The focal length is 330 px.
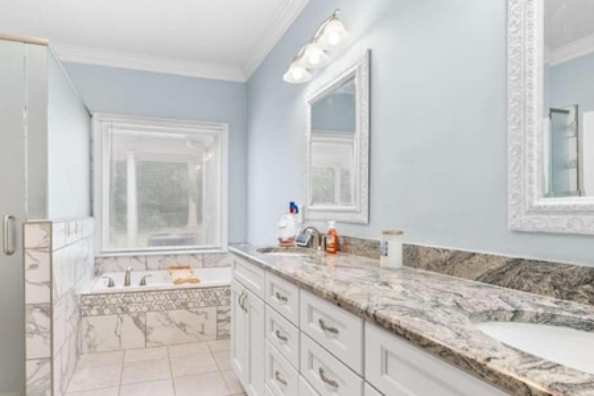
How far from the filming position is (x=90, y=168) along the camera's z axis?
2.86 m

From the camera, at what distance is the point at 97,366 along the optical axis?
80.8 inches

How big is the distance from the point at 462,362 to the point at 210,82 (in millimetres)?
3389

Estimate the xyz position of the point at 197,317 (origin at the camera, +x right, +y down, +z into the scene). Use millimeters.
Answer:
(-823, 969, 2553)

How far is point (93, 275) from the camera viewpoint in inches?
110

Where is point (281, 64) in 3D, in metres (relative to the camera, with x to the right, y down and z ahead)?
(-0.14, -1.07, 2.63)

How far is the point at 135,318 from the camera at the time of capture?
2363 mm

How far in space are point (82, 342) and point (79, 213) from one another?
0.99 metres

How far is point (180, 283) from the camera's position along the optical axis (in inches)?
105

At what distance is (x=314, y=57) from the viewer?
76.5 inches

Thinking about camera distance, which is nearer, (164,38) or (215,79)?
(164,38)

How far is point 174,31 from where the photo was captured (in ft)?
8.59

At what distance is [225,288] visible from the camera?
2.66 m

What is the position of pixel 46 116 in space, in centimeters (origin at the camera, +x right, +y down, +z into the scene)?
(-137, -45, 162)

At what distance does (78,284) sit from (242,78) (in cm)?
252

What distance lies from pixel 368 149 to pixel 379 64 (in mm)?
399

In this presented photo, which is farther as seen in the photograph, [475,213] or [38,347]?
[38,347]

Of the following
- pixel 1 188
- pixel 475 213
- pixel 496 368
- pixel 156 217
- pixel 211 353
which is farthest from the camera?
pixel 156 217

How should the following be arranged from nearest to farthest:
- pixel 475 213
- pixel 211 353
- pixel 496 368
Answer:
pixel 496 368 < pixel 475 213 < pixel 211 353

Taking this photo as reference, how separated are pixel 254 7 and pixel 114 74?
1.57m

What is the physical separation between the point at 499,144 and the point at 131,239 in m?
3.09

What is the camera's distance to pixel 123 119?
3006mm

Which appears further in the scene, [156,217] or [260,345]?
[156,217]
